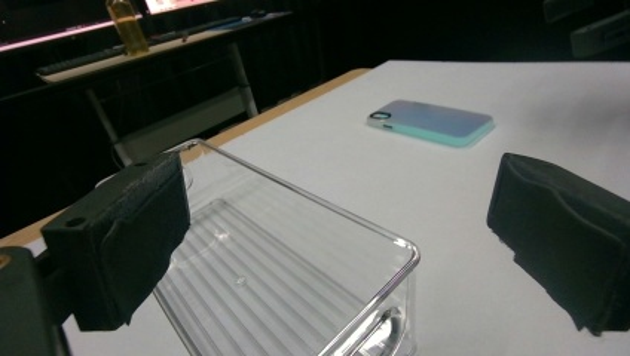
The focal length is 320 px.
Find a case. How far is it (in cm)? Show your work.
Position in the image: (430, 123)
Endpoints: (374, 112), (487, 133)
Size in the image = sqrt((487 - 374)^2 + (133 - 112)^2) = 115 px
Actual size ≈ 14.5 cm
Depth = focal length * actual size / size in the image = 320 * 14.5 / 115 = 40.3 cm
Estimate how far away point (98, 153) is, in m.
1.507
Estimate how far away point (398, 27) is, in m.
1.155
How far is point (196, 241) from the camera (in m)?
0.295
